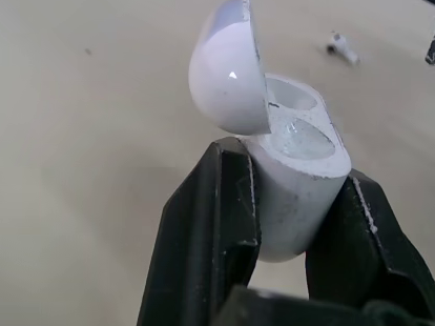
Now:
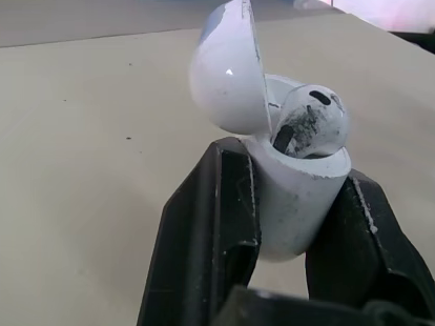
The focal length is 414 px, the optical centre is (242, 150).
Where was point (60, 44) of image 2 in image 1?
out of view
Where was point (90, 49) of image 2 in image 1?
out of view
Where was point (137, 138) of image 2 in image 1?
[90, 55]
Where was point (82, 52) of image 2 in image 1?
out of view
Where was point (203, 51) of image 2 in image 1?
on the gripper
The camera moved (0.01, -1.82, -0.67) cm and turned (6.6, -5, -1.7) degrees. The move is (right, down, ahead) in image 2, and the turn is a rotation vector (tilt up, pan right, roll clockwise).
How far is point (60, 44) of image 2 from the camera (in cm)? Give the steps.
Match in image 1: out of view, so can't triangulate
Estimated depth ≈ 29.7 cm
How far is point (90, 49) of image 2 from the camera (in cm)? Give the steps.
Match in image 1: out of view, so can't triangulate
Estimated depth ≈ 29.9 cm
